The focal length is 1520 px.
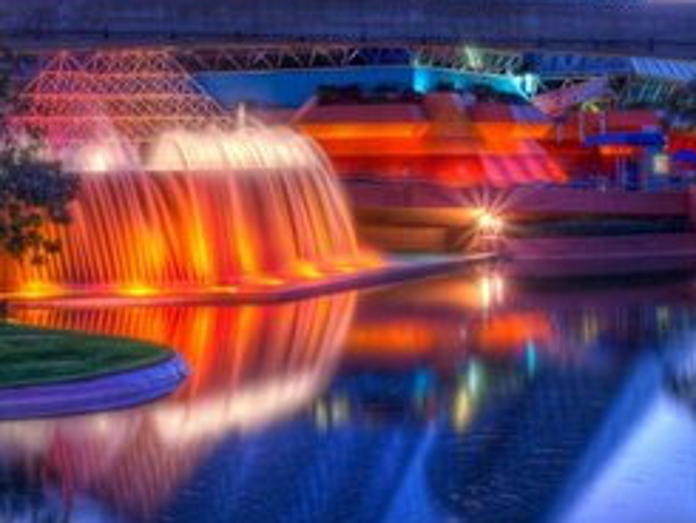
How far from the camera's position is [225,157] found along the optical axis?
43.4 meters

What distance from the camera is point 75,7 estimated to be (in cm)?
3912

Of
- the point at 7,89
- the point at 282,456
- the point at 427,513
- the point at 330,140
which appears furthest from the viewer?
the point at 330,140

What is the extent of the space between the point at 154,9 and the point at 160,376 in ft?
71.9

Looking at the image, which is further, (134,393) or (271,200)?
(271,200)

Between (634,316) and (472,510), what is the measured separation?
18099 millimetres

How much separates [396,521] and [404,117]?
215 ft

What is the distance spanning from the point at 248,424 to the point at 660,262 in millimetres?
31848

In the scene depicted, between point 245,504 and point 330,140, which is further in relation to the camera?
point 330,140

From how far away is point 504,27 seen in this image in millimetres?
45061

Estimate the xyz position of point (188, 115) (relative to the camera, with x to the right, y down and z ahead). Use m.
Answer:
(-7.75, -7.12, 73.43)

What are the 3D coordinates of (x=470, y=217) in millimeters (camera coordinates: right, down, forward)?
(4015, -1467, 50497)

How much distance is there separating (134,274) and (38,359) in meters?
14.4

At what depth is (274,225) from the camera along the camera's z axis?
39.1m

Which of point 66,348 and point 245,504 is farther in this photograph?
point 66,348

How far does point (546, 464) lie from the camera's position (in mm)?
16051

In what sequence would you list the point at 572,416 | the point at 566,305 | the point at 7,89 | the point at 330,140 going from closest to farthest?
the point at 572,416 → the point at 7,89 → the point at 566,305 → the point at 330,140

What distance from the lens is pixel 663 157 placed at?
255 ft

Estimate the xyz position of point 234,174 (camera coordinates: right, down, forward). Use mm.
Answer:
(-2832, -2156, 37680)

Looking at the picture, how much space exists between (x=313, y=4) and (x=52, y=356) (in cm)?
2435

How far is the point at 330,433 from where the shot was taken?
57.5ft

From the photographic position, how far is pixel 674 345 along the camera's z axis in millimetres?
26457

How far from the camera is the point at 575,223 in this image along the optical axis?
164 feet
